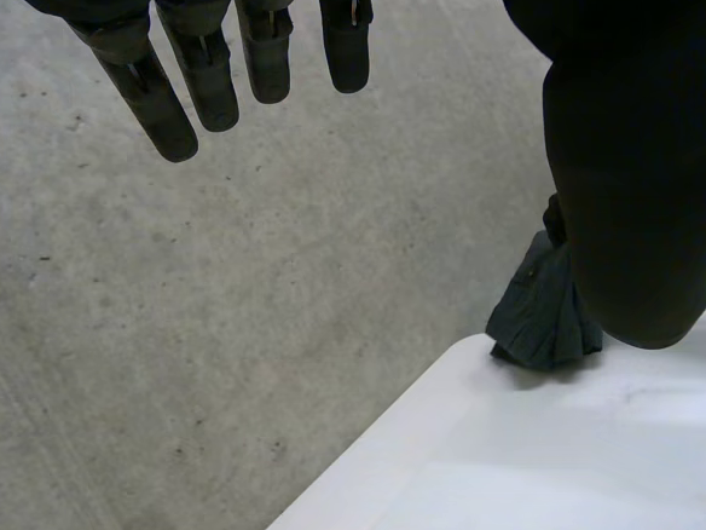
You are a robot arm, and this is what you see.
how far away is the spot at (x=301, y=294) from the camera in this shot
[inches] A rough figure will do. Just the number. 29
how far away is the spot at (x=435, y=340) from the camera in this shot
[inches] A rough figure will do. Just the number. 35
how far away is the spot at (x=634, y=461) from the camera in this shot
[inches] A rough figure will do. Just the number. 17
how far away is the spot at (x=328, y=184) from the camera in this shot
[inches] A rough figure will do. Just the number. 32
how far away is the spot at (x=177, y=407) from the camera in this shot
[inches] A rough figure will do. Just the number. 23
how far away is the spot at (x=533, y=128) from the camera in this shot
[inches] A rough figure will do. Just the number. 51
